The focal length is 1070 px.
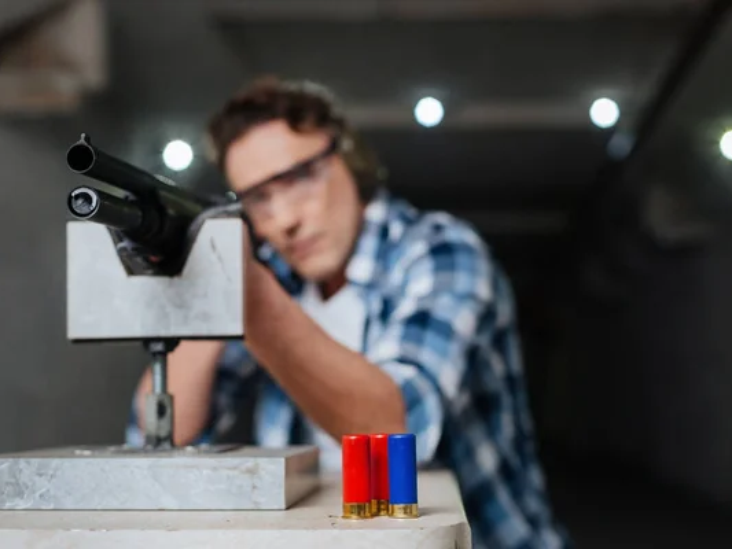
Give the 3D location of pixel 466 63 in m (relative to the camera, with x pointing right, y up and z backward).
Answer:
(0.34, 0.72, -3.66)

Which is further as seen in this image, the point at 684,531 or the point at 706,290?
the point at 706,290

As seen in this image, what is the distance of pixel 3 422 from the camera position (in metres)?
2.22

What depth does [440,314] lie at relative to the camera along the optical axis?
1.35m

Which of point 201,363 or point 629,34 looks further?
point 629,34

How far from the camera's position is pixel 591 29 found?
3403 mm

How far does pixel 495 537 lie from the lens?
4.97ft

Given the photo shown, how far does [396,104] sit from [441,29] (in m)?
0.81

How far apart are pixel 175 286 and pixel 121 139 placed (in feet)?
4.33

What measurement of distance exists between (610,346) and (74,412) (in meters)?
6.64

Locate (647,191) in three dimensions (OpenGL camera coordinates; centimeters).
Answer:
(146, 43, -556)

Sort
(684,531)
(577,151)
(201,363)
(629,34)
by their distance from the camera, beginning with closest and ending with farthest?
1. (201,363)
2. (629,34)
3. (684,531)
4. (577,151)

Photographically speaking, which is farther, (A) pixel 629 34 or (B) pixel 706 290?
(B) pixel 706 290

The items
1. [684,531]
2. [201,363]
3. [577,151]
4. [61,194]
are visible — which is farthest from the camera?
[577,151]

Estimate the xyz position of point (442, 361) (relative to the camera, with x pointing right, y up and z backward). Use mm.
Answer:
(92, -105, -1281)

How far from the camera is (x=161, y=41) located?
118 inches

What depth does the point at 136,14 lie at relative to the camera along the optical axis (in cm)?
280

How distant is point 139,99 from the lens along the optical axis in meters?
2.72

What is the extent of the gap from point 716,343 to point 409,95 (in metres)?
2.53

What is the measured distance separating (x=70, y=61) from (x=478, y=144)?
2741 millimetres

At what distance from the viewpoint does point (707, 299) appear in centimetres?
576

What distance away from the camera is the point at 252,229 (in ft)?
4.30

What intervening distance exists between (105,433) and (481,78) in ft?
6.75
